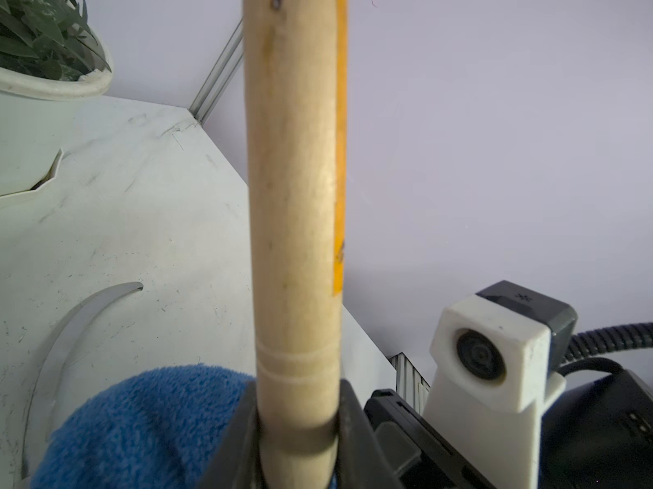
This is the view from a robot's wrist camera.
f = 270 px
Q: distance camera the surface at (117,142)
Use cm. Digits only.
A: 37.2
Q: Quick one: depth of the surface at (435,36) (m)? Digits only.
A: 0.491
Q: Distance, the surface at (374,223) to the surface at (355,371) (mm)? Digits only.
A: 282
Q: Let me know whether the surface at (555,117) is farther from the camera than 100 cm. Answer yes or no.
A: No.
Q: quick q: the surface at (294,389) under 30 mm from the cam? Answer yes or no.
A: No.
